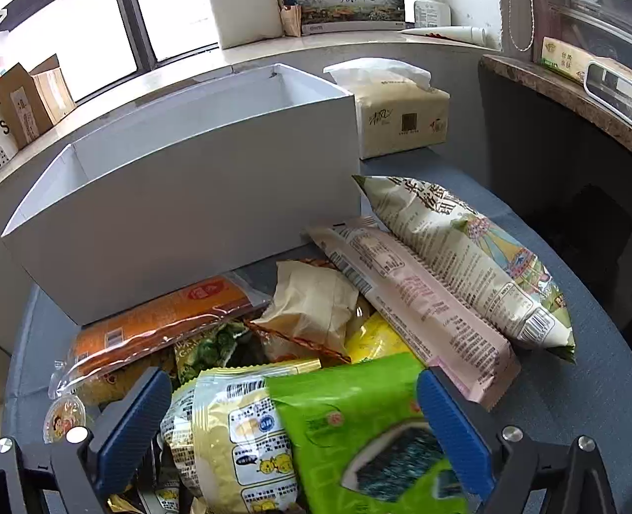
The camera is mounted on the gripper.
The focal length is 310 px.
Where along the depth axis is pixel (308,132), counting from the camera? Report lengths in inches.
About 7.6 in.
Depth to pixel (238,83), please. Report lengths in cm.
About 32.2 cm.
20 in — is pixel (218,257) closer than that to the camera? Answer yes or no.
Yes.
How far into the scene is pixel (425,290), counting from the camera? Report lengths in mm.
About 169 mm.
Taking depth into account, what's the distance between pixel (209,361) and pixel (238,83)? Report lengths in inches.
About 12.6 in.
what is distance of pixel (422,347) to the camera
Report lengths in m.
About 0.158 m.
